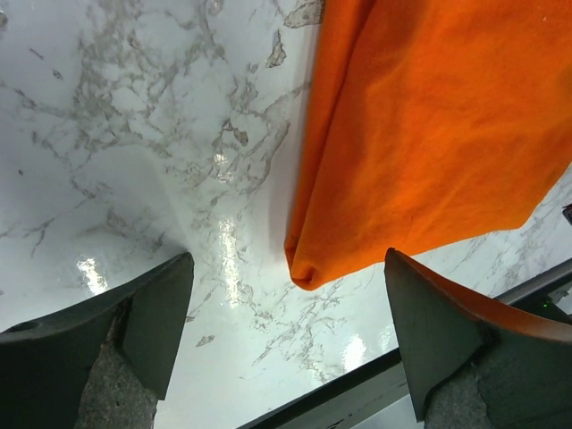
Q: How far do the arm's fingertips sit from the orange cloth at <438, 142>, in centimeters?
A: 8.5 centimeters
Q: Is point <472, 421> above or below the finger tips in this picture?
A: below
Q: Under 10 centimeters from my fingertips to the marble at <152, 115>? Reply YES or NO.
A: YES
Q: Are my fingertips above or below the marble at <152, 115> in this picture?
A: below
